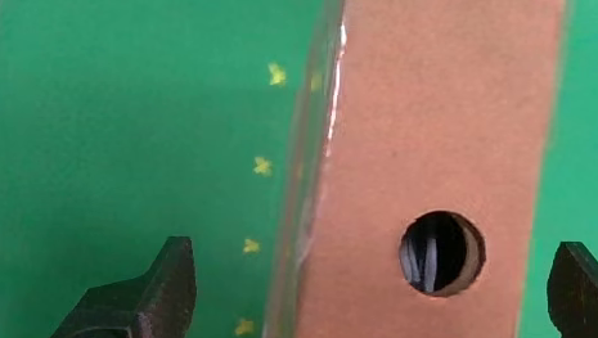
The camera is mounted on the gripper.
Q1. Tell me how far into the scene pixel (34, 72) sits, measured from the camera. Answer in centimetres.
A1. 38.5cm

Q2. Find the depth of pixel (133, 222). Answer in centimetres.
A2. 37.1cm

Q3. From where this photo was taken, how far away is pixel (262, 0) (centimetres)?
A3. 38.6cm

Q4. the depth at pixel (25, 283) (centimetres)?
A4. 36.9cm

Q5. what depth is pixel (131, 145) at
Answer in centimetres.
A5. 37.7cm

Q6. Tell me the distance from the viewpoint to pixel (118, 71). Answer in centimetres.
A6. 38.3cm

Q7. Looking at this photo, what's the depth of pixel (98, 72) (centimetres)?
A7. 38.3cm

